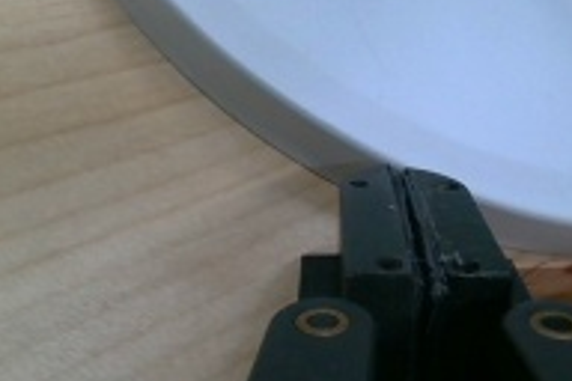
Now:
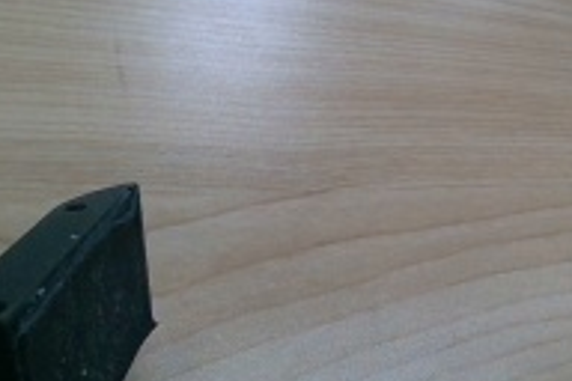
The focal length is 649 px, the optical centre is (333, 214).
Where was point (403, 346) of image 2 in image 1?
out of view
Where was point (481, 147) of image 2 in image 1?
out of view
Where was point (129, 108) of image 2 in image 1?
out of view
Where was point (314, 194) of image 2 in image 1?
out of view
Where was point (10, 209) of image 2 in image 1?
out of view
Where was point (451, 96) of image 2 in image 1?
out of view
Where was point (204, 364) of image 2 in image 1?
out of view
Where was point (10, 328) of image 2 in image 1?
on the gripper
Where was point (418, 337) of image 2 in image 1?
out of view
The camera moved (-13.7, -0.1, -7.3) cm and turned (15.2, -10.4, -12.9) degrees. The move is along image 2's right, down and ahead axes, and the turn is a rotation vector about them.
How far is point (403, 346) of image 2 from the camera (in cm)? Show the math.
Same point in image 1: out of view, so can't triangulate
Depth by eye ≈ 13.0 cm
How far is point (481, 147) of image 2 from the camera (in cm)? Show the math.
Same point in image 1: out of view, so can't triangulate
Depth by eye ≈ 17.5 cm
